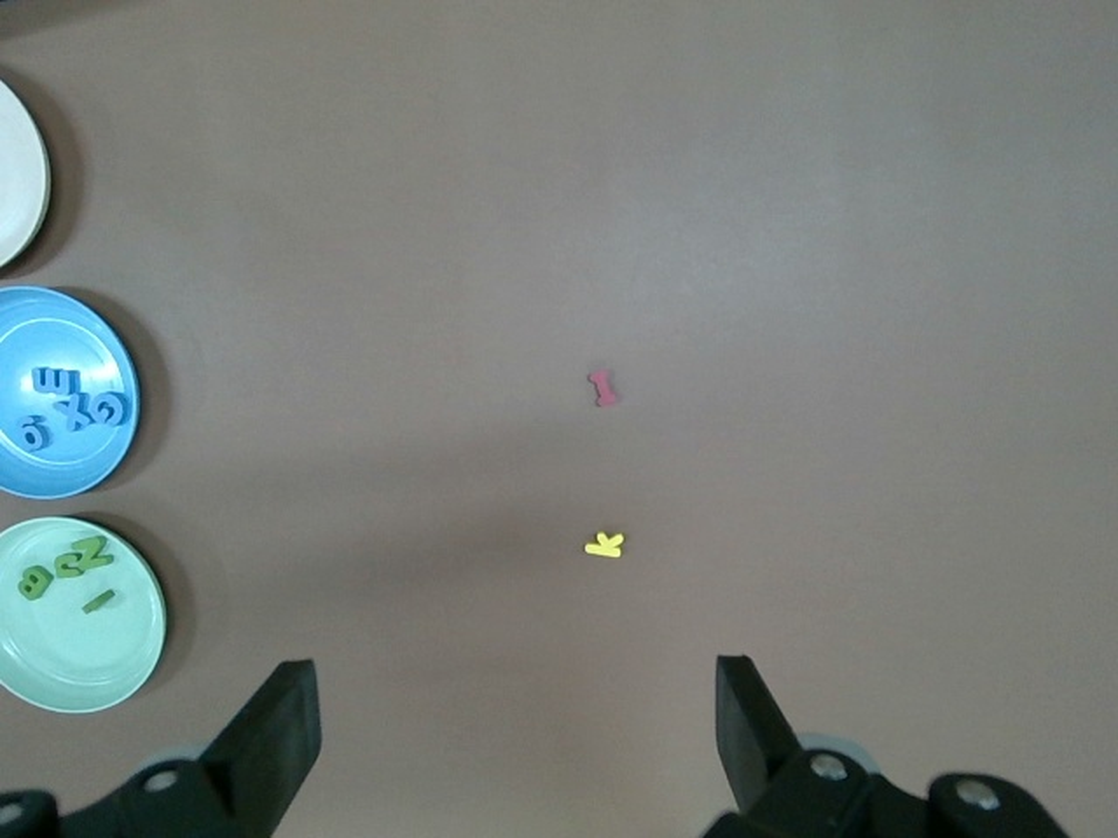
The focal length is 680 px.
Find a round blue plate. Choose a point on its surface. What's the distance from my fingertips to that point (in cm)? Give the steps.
Where the fingertips would meet: pixel (518, 667), depth ≈ 16.4 cm
Round blue plate: pixel (105, 458), depth ≈ 63.7 cm
Ahead = object depth − fingertip depth = 63.7 − 16.4 = 47.3 cm
Right of the fingertips ≈ -42.4 cm
Down from the fingertips ≈ -2.5 cm
Total distance = √(ahead² + right² + down²) = √(47.3² + (-42.4)² + (-2.5)²) = 63.6 cm
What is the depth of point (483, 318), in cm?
61.4
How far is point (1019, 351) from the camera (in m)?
0.586
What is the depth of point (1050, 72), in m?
0.556
